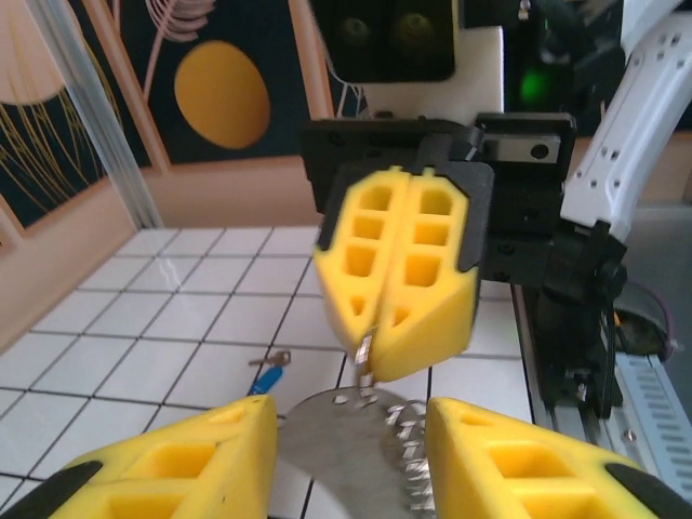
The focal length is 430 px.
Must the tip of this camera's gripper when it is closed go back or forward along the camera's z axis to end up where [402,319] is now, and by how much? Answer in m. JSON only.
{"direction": "forward", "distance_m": 0.029}

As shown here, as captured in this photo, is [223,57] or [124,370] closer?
[124,370]

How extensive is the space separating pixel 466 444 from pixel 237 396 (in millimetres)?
455

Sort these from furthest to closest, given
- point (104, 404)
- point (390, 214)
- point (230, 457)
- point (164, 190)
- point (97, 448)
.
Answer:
1. point (164, 190)
2. point (104, 404)
3. point (97, 448)
4. point (390, 214)
5. point (230, 457)

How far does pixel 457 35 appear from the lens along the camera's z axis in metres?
0.126

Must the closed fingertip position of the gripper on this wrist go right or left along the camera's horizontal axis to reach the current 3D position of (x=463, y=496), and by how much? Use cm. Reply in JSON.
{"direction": "right", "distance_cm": 1.8}

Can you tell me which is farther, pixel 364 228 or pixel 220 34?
pixel 220 34

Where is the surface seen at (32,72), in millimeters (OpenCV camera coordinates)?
(-511, -311, 696)

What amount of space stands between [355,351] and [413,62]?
9.2cm

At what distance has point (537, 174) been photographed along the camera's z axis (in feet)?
0.525

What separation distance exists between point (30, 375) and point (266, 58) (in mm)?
579

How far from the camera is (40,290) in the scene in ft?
2.324

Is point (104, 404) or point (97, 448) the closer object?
point (97, 448)

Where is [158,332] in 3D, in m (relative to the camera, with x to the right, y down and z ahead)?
(-0.260, 0.099, 0.597)

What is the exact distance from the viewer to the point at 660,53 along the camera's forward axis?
371mm

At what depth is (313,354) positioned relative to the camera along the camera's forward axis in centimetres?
52.1

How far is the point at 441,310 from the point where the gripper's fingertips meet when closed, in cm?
4.2

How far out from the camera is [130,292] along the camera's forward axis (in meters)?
0.691

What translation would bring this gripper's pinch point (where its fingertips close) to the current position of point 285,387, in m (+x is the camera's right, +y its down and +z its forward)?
(-0.067, 0.108, 0.391)

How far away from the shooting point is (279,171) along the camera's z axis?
807 millimetres

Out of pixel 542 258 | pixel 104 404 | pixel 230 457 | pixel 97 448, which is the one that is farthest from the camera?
pixel 104 404

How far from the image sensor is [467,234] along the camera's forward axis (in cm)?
12.7

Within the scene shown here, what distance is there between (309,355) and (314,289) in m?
0.130

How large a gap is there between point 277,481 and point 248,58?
628mm

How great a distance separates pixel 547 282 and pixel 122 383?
50.2 cm

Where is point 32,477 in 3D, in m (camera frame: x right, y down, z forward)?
(-0.319, 0.221, 0.435)

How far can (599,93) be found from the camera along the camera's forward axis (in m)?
0.248
